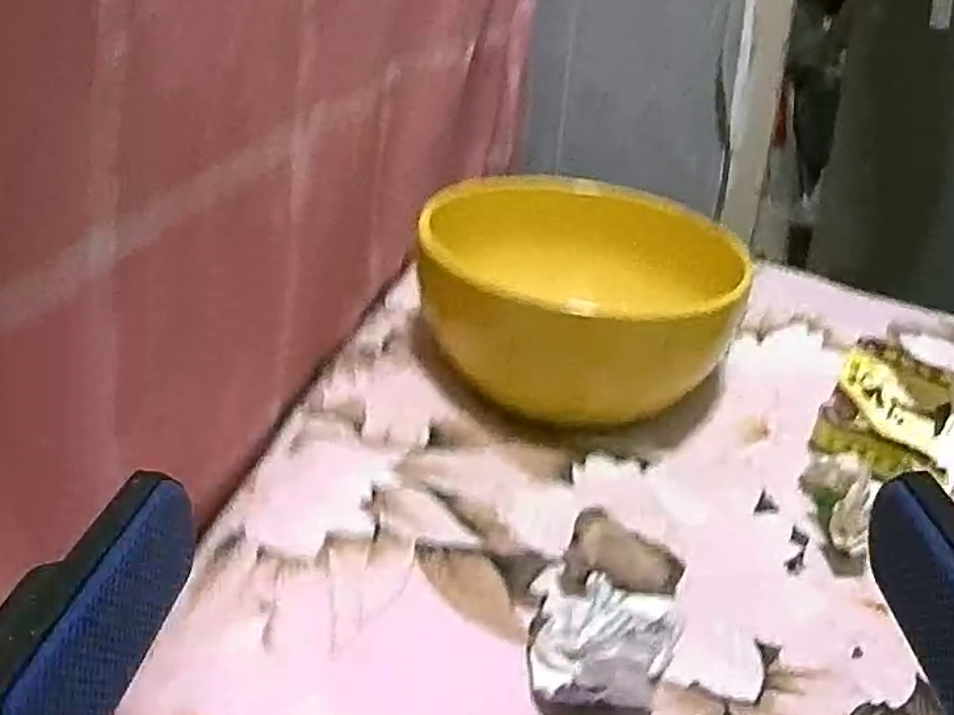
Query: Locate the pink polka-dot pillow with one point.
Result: can't see any pink polka-dot pillow
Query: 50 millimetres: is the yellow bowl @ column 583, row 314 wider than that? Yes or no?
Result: yes
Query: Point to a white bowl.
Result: no white bowl visible
